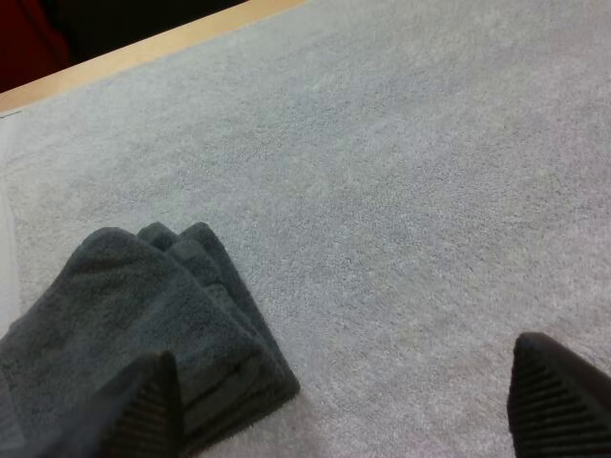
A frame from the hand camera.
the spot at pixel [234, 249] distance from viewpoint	43.8 cm
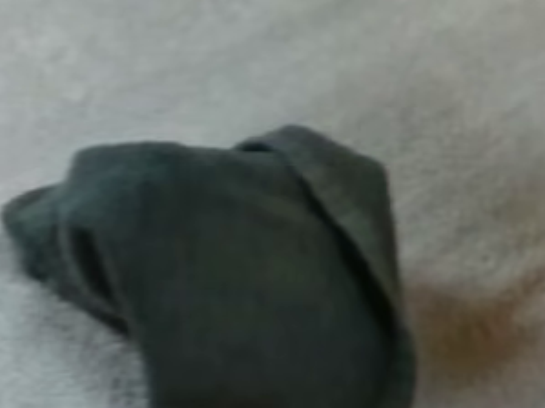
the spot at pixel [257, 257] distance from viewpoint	44.5 cm
